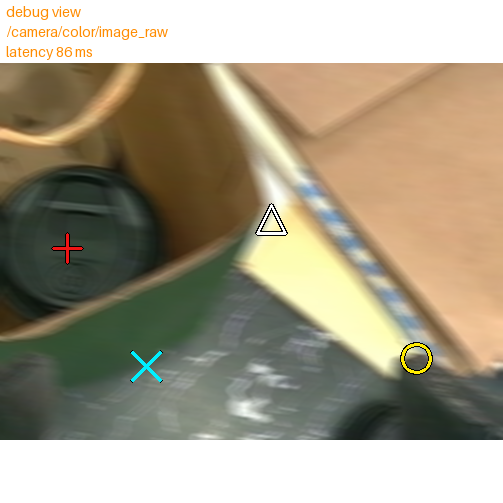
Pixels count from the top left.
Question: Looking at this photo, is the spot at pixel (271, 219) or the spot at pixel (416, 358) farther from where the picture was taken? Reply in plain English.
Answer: Comparing the spot at pixel (416, 358) and the spot at pixel (271, 219), the more distant object is the spot at pixel (271, 219).

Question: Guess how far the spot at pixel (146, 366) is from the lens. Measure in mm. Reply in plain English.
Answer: The range from the camera to the spot at pixel (146, 366) is 457 millimetres.

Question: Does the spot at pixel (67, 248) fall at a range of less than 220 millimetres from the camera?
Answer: no

